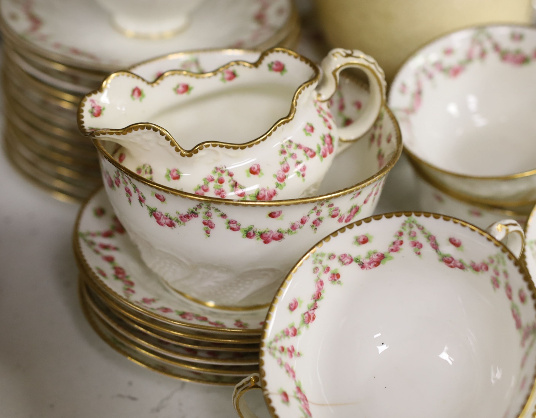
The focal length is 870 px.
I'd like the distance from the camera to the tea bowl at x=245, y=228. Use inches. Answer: Approx. 11.9 inches
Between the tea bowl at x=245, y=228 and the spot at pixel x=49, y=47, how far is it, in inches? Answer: Approx. 5.6 inches
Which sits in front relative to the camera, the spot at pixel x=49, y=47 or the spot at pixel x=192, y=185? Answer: The spot at pixel x=192, y=185
